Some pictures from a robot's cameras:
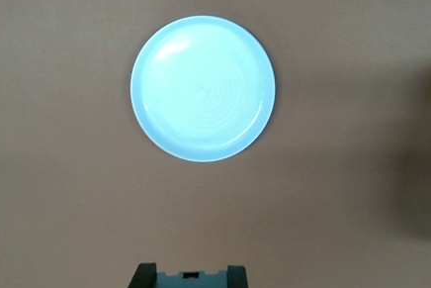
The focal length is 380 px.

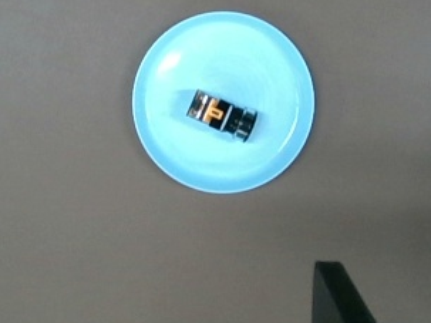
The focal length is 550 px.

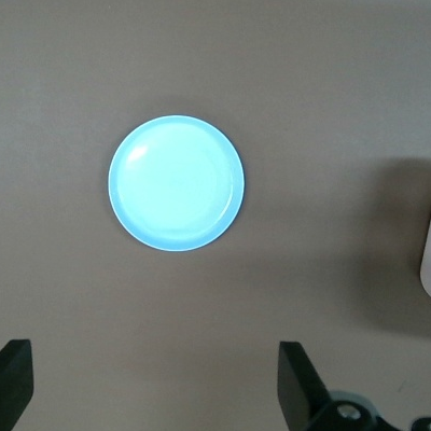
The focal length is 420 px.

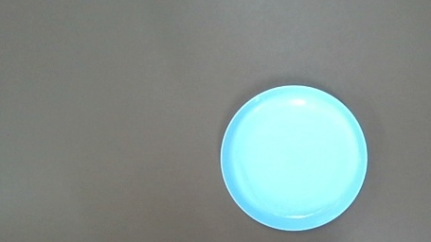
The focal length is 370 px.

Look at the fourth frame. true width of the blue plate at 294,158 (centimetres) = 18.7
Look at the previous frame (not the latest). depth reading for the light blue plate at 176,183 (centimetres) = 58.6
